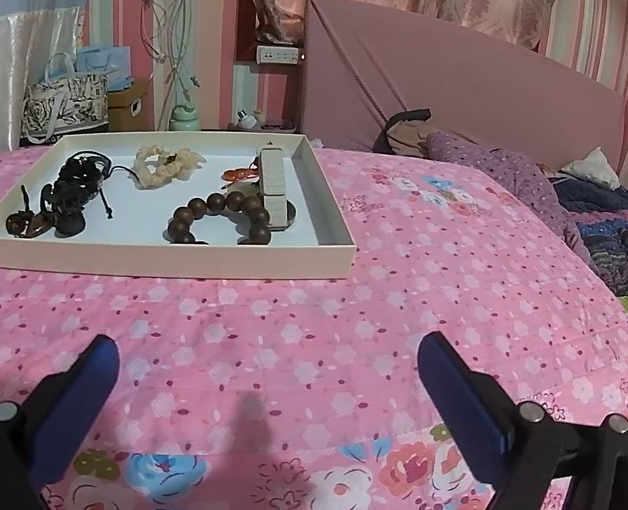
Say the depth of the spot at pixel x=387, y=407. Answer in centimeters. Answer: 21.1
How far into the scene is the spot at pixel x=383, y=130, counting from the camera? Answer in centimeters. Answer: 124.1
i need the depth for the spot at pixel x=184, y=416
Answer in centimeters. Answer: 18.5
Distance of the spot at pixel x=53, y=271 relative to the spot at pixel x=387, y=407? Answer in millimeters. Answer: 274
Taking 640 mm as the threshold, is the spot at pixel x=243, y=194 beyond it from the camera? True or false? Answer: false
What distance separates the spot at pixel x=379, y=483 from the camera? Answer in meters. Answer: 0.170
